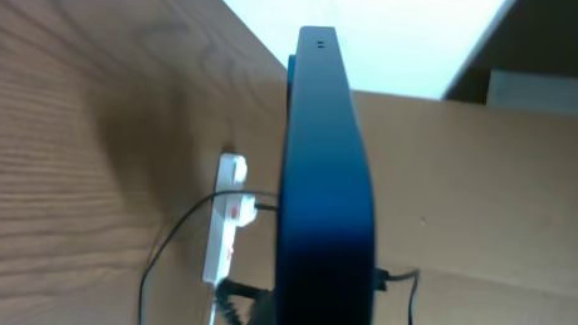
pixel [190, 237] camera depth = 23.1 inches
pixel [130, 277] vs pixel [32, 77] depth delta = 6.2 inches
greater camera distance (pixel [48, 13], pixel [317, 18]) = Pixel [317, 18]
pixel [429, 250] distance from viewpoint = 37.5 inches
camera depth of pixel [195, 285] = 24.8 inches
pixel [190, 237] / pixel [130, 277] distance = 5.3 inches
